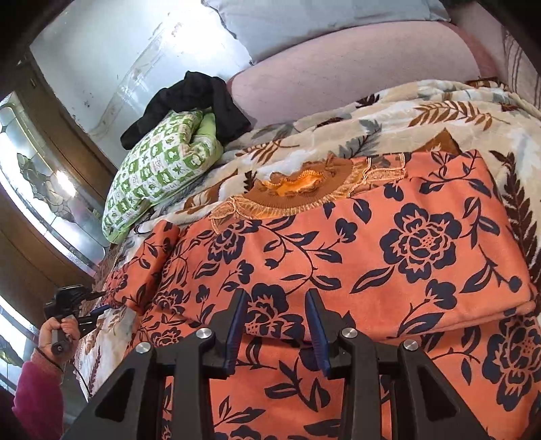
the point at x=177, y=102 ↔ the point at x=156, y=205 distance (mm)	317
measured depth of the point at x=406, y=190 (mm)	173
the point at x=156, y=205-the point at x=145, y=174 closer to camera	point at x=145, y=174
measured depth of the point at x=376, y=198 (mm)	190
